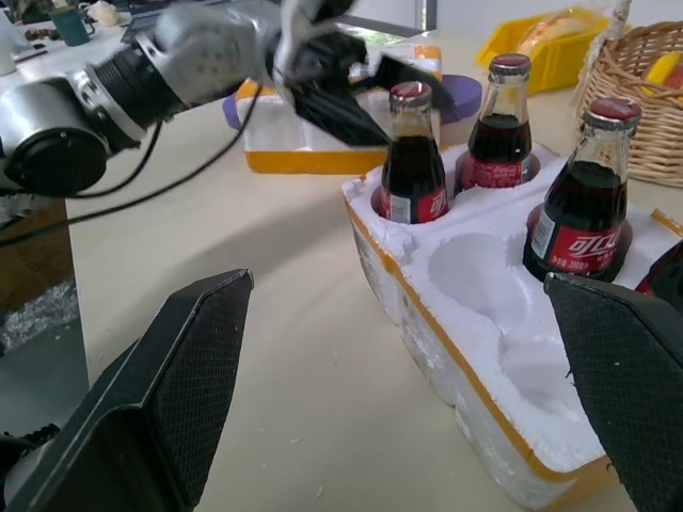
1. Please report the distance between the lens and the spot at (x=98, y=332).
Maybe 15.8 inches.
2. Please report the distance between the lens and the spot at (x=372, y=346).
Maybe 14.0 inches.
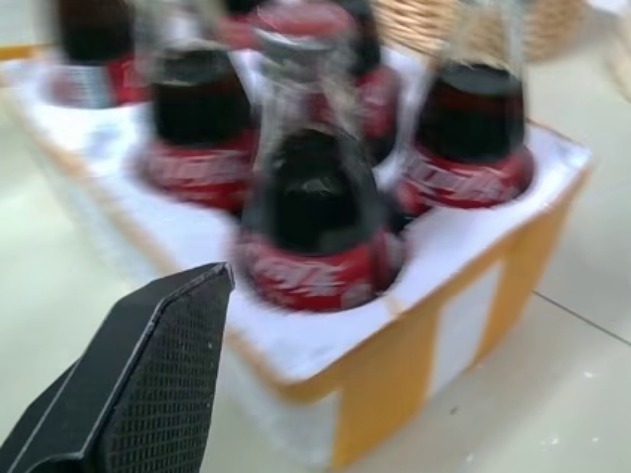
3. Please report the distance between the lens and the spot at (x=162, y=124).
Maybe 9.3 inches.
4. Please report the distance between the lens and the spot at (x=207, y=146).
Maybe 9.4 inches.
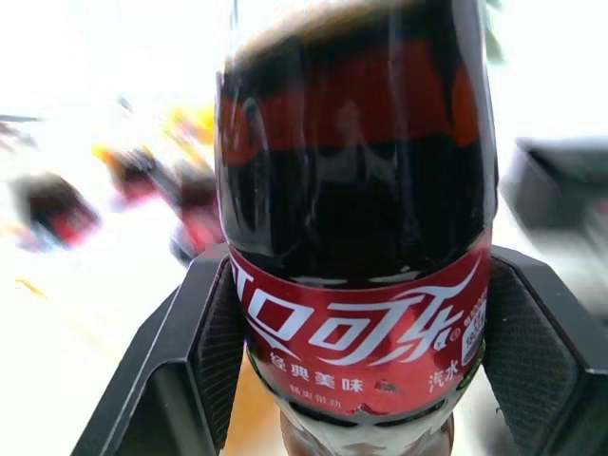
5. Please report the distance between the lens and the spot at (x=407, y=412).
Maybe 2.6 inches.
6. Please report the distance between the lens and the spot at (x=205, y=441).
Maybe 2.5 inches.
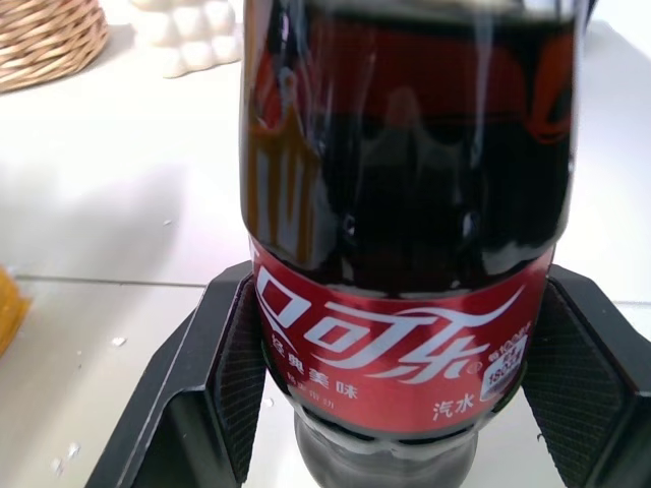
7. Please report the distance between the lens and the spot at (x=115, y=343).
Maybe 6.9 inches.
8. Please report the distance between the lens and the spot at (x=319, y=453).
Maybe 3.6 inches.
